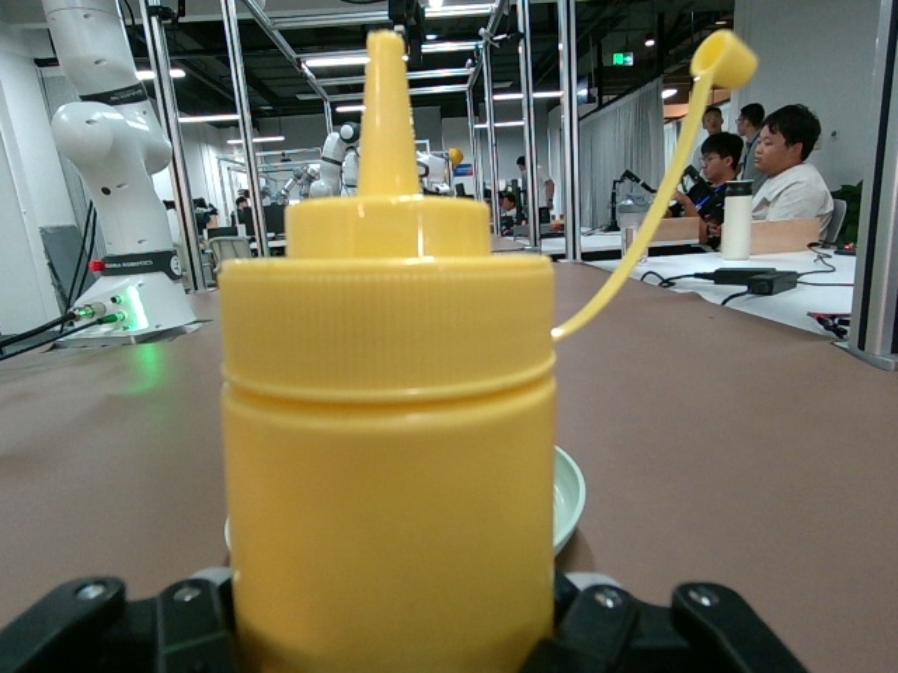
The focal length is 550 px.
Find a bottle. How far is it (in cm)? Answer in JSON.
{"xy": [390, 428], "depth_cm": 7.4}
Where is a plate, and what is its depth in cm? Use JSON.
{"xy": [568, 497], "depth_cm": 30.5}
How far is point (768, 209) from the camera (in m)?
2.180
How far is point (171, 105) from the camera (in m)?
1.529
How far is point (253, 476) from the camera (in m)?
0.080
